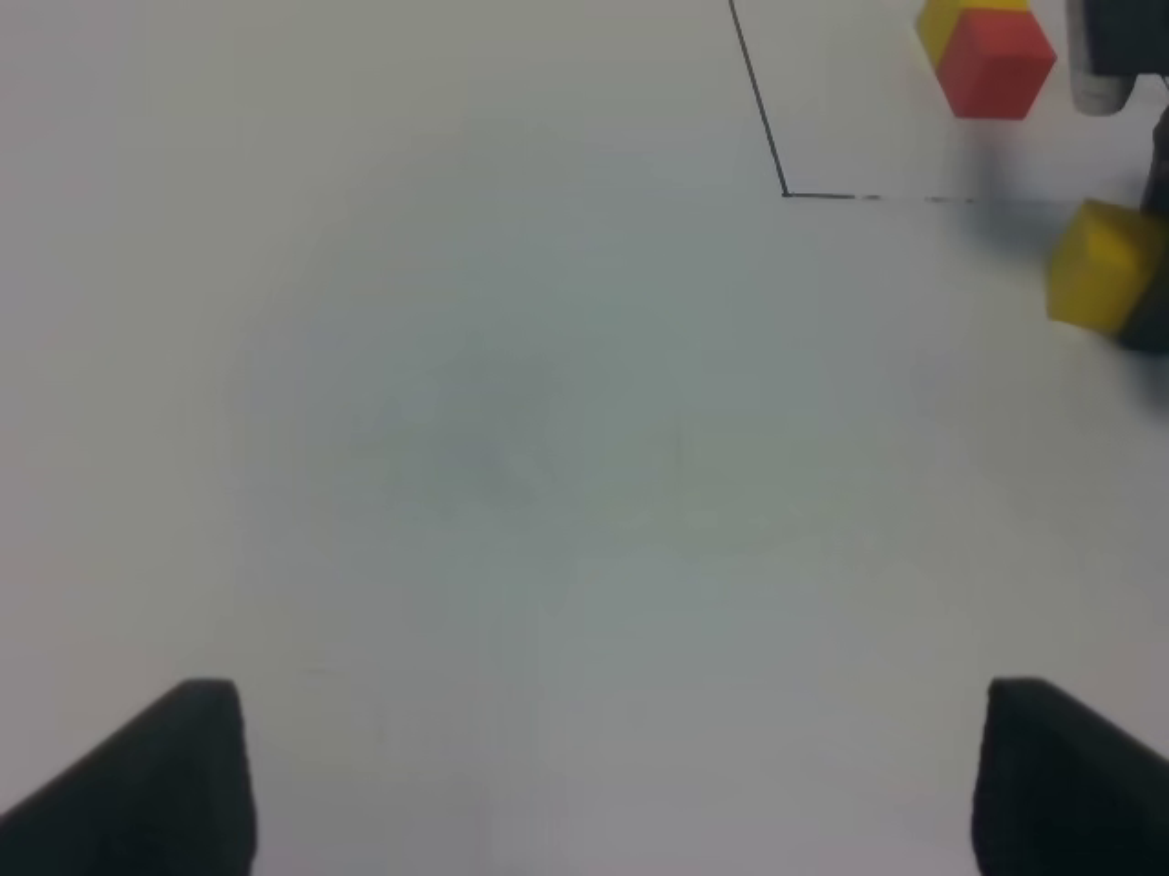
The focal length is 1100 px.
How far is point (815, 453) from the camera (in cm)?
44.6
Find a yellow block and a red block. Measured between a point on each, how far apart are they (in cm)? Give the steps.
Yellow block: at (1109, 250), depth ≈ 48.4 cm
Red block: at (996, 64), depth ≈ 57.0 cm
Gap across the image ≈ 11.1 cm
Depth gap = 57.0 − 48.4 = 8.6 cm
Distance = √(gap across the image² + depth gap²) = √(11.1² + 8.6²) = 14.0 cm
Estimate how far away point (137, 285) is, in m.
0.455
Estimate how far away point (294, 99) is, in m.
0.537
